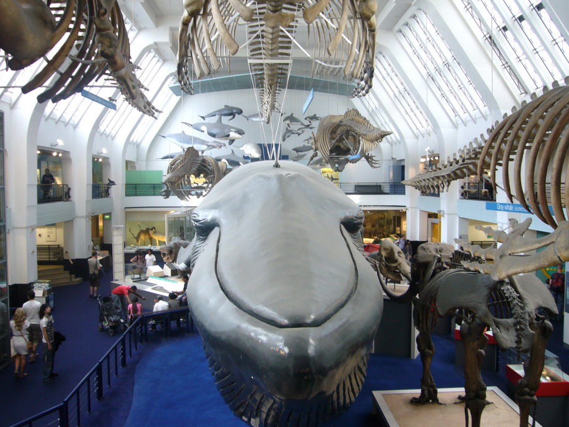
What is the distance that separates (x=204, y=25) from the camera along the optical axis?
144 inches

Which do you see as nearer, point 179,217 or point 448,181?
point 448,181

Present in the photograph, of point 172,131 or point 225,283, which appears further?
point 172,131

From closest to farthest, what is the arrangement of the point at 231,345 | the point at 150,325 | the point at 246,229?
the point at 231,345 → the point at 246,229 → the point at 150,325

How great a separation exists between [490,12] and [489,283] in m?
12.0

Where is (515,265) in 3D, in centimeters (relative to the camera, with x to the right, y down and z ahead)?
(148, 33, 255)

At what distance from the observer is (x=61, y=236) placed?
17.8 metres

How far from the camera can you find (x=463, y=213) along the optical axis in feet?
56.7

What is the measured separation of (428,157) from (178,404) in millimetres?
17555

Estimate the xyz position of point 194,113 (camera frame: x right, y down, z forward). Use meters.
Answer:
(-6.27, -6.91, 27.52)

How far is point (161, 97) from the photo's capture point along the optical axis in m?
24.7

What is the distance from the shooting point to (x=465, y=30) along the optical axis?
1364cm

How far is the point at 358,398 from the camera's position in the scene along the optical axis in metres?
5.88

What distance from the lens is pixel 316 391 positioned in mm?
1073

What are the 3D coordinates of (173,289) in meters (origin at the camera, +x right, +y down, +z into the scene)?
(-3.34, 2.27, 11.95)

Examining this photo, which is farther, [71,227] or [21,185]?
[71,227]

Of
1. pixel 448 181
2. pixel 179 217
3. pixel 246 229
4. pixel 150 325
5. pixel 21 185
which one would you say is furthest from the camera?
pixel 179 217

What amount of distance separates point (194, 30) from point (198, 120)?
24726mm

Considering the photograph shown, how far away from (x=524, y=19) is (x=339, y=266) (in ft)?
45.1

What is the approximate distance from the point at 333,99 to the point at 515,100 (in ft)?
50.3

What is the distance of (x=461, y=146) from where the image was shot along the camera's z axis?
1814 centimetres

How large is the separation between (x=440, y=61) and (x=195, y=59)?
52.0 feet

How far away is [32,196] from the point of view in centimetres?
1326
